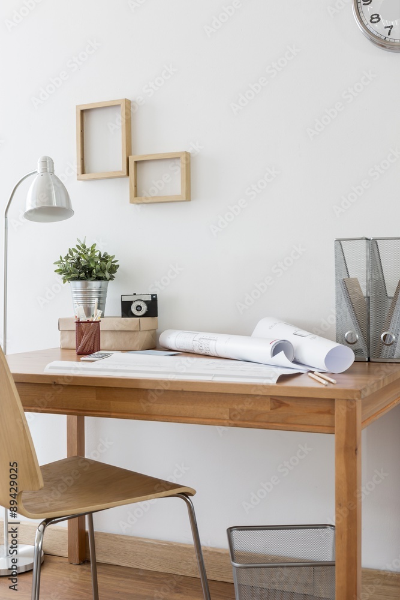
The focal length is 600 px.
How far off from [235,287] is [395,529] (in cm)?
85

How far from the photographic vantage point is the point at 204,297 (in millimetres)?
1955

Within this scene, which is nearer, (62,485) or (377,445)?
(62,485)

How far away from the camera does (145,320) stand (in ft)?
5.97

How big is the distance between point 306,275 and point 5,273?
3.29ft

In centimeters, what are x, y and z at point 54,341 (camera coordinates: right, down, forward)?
(-53, 15, 219)

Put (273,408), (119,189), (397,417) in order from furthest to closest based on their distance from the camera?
(119,189), (397,417), (273,408)

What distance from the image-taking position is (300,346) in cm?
142

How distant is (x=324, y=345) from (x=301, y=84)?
2.91ft

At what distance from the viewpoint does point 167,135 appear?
1994mm

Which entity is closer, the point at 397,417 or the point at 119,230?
the point at 397,417

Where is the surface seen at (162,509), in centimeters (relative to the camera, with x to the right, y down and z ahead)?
(-13, 70, 202)

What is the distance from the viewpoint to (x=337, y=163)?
1.78 metres

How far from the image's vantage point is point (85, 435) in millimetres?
2137

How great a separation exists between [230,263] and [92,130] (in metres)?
0.70

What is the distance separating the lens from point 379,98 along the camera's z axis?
1.72 m

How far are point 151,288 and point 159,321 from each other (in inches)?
4.6

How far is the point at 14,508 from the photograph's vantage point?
1.15m

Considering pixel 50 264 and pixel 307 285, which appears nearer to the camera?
pixel 307 285

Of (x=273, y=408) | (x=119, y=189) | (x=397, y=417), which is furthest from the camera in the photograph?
(x=119, y=189)

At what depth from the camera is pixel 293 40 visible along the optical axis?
5.98ft

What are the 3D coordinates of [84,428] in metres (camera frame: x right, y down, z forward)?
(-0.41, 0.46, 2.13)

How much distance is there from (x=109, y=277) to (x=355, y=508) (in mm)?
1150
